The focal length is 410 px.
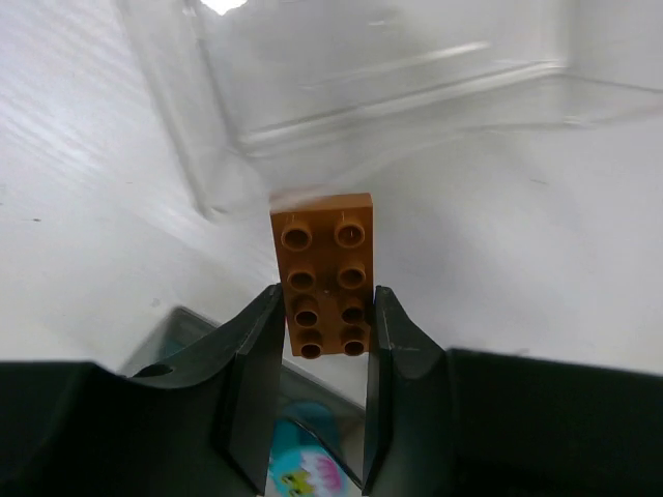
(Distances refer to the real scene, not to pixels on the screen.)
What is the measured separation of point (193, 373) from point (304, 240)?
58mm

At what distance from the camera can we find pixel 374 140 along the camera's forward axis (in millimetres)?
187

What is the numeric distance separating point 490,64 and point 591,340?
20.0 cm

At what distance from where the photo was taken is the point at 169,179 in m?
0.18

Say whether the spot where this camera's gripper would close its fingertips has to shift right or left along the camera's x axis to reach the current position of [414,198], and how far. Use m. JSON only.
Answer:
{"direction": "right", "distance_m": 0.048}

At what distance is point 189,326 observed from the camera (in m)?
0.21

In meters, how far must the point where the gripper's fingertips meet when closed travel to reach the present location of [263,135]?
0.08

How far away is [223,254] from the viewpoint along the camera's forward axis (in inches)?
7.98

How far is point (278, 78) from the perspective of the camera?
0.17 m

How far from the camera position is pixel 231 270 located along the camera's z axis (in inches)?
8.18

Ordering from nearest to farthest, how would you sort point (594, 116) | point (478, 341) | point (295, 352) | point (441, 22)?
point (295, 352)
point (441, 22)
point (594, 116)
point (478, 341)

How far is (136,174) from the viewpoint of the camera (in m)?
0.18

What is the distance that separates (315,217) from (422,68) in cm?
9.9

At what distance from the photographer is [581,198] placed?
0.22 metres

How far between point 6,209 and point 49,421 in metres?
0.19

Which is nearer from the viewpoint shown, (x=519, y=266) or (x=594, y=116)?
(x=594, y=116)

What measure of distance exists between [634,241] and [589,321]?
5.8 cm

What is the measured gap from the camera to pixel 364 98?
0.18m

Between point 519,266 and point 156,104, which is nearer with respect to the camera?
point 156,104

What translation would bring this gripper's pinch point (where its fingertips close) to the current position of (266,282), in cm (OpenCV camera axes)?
(-2.8, -0.1, 6.4)

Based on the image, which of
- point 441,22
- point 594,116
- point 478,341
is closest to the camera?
point 441,22

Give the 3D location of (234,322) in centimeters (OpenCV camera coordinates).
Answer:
(-2.5, 1.8, 10.7)

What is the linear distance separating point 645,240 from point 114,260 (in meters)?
0.29

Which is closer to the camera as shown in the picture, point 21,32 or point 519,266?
point 21,32

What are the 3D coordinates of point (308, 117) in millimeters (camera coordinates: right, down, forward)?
(-10, -59, 178)

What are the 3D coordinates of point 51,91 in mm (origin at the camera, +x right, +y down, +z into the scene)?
(-111, -64, 159)

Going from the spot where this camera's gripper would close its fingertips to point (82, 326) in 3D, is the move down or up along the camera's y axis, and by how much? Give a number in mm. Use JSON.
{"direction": "down", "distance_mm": 22}
